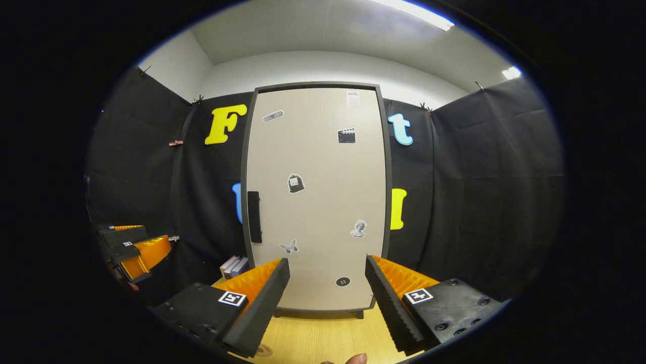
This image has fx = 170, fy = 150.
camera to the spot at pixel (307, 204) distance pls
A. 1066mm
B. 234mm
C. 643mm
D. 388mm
D
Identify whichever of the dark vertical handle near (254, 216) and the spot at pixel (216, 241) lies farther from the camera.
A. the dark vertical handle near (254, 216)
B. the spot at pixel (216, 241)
B
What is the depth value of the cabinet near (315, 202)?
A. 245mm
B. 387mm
B
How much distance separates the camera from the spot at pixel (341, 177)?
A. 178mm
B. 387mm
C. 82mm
B
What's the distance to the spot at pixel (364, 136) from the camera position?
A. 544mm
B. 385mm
B
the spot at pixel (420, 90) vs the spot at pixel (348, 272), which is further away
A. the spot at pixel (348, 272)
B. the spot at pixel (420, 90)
B
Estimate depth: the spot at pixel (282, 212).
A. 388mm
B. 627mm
A
